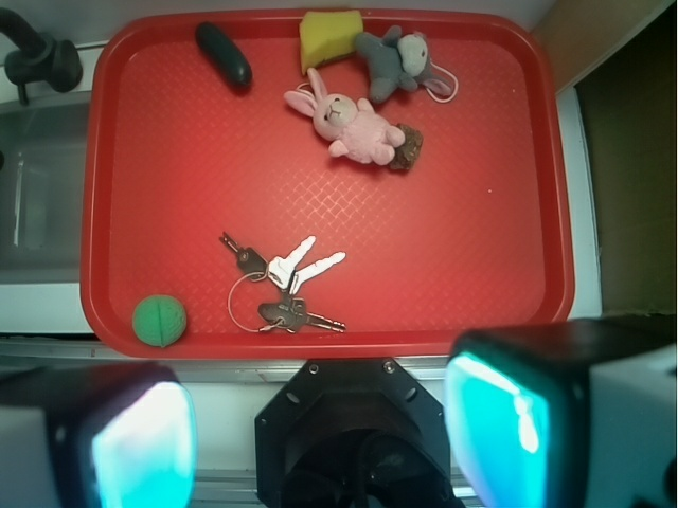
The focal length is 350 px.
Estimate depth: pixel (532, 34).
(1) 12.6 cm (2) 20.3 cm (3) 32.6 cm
3
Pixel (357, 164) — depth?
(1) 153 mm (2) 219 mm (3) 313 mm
3
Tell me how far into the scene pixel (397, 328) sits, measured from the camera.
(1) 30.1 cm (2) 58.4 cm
1
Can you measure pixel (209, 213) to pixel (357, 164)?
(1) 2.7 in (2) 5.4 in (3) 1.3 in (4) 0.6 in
2
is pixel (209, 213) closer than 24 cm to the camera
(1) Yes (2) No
2
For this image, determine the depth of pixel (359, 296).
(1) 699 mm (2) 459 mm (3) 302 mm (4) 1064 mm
3
